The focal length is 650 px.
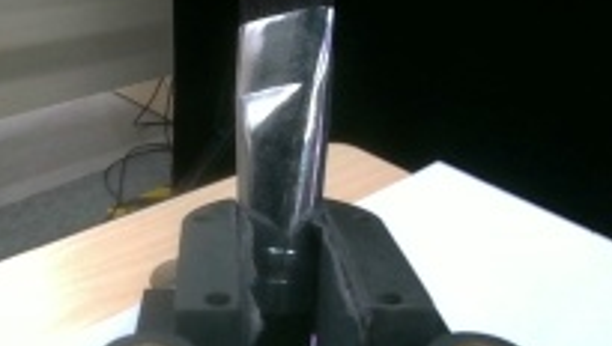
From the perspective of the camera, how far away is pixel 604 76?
80.1 centimetres

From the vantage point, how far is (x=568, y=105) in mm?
842

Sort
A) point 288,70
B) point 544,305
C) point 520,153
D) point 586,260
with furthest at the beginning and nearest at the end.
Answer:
point 520,153 > point 586,260 > point 544,305 > point 288,70

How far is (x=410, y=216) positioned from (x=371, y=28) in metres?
0.648

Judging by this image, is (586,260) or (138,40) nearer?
(586,260)

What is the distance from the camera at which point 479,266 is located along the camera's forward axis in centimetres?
41.9

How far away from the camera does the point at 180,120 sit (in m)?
1.389

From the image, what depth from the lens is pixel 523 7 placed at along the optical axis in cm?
85.5

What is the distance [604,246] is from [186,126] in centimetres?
104.5

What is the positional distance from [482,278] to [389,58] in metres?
0.676

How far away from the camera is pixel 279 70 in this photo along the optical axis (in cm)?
8.4

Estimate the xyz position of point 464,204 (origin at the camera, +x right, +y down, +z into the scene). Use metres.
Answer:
(0.113, 0.024, 0.490)

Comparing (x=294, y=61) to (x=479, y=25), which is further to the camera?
(x=479, y=25)

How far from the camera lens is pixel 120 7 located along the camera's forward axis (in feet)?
5.147

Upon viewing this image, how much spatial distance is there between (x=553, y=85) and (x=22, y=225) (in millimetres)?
1262

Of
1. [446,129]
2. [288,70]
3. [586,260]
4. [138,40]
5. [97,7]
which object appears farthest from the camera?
[138,40]

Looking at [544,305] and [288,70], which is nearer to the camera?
[288,70]

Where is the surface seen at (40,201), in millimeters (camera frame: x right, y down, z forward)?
(-716, 75, 1668)

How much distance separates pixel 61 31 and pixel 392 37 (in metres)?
0.829

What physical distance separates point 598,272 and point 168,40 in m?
1.480

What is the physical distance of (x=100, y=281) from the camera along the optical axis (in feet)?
1.228

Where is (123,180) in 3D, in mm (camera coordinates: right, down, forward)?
(-531, 21, 1838)

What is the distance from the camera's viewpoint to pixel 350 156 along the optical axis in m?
0.574
